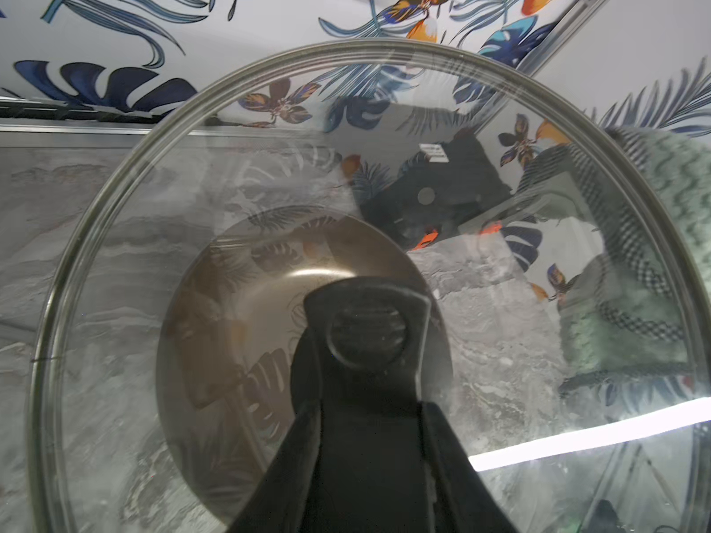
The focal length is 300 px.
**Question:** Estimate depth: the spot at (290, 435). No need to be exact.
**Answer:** Approximately 8 cm

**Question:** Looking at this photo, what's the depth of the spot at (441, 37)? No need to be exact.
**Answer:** Approximately 49 cm

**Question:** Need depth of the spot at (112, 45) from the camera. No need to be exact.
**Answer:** Approximately 34 cm

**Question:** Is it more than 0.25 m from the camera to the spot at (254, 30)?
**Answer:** Yes

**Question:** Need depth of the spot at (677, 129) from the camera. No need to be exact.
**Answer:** Approximately 48 cm

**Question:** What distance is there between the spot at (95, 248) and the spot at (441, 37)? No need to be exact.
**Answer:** Approximately 57 cm

